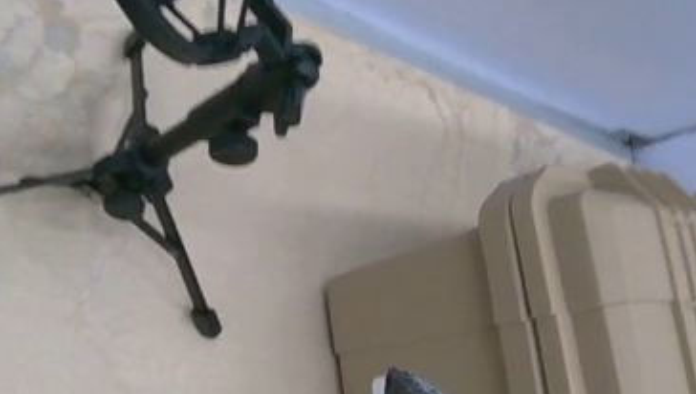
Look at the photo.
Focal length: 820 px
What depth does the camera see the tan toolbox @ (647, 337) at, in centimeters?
Approximately 42.5 centimeters.
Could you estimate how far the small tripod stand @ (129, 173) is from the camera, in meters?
Approximately 0.415 meters.
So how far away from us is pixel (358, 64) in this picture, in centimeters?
Approximately 67.3 centimeters.
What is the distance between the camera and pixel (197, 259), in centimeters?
Approximately 51.0 centimeters.
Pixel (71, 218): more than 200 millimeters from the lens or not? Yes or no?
Yes.
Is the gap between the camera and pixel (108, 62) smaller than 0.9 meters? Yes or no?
Yes.
